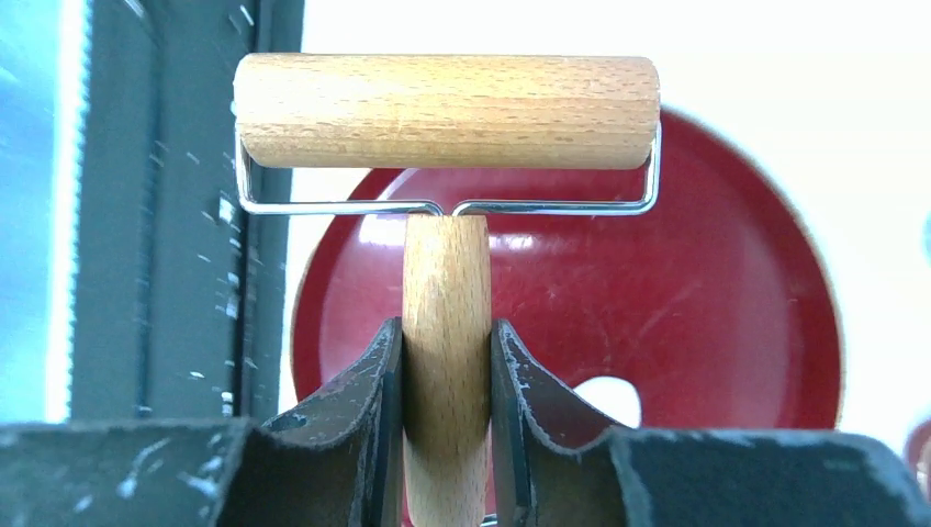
Looking at the wooden roller at [334, 110], how wide is it? (Unit: m) Reply in plain English.
The true width of the wooden roller at [334, 110] is 0.027 metres.
how long the wooden roller at [334, 110] in real life
(Unit: m) Reply in plain English.
In the real world, the longest dimension of the wooden roller at [334, 110] is about 0.103 metres.
distance from camera to the wooden roller at [334, 110]? (Unit: m) Reply in plain English.
In camera coordinates, the wooden roller at [334, 110] has a depth of 0.115 metres.
